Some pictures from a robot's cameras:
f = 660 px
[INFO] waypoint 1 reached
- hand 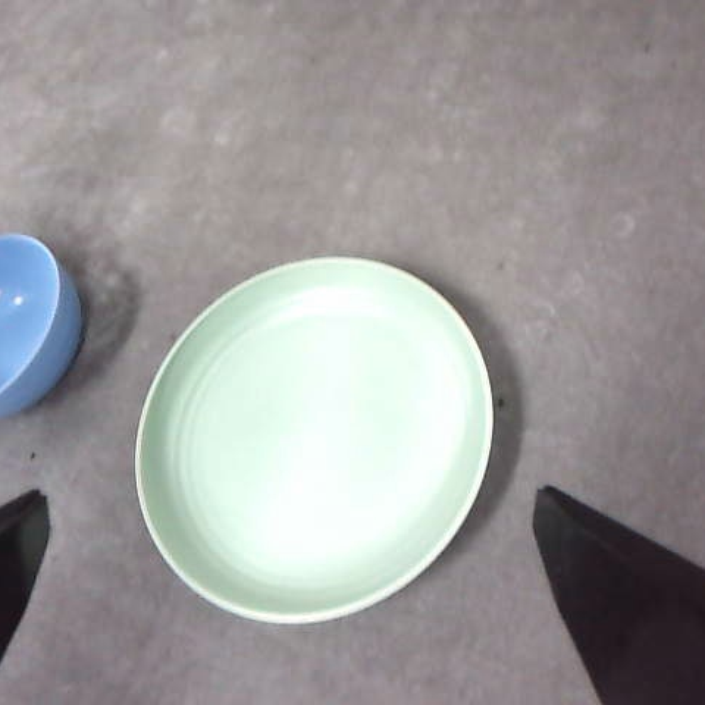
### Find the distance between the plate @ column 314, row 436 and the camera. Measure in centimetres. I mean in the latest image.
36.4 cm.

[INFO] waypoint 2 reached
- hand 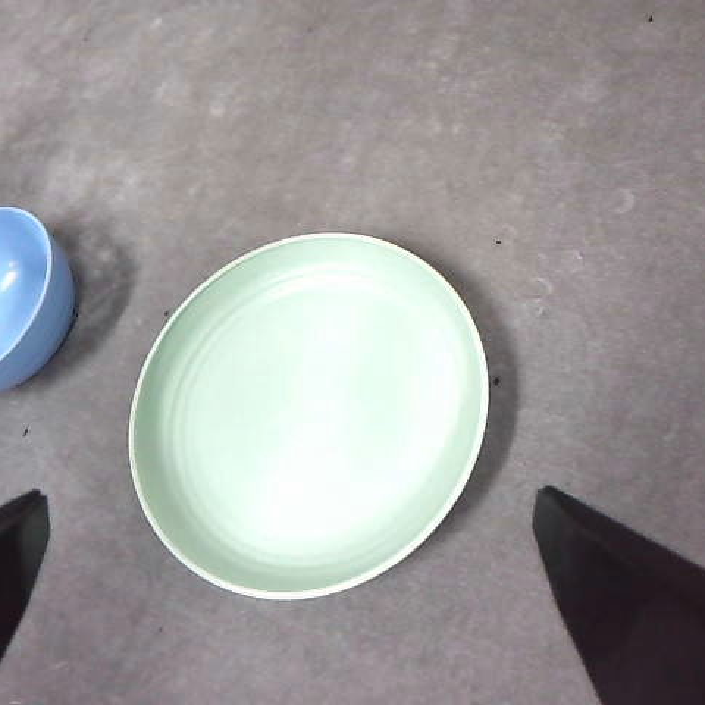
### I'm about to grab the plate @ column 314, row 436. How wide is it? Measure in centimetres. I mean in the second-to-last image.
19.1 cm.

